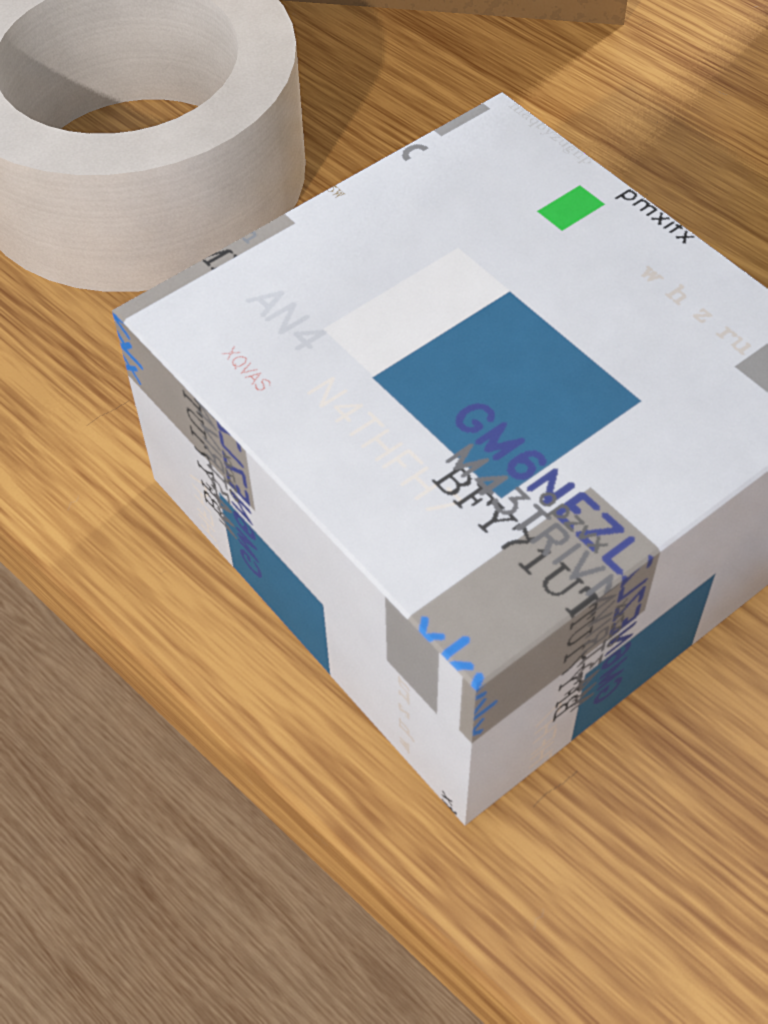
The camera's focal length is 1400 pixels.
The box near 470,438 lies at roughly 317 millimeters from the camera.
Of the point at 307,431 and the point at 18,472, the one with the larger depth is the point at 18,472.
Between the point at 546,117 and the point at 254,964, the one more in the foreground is the point at 546,117.
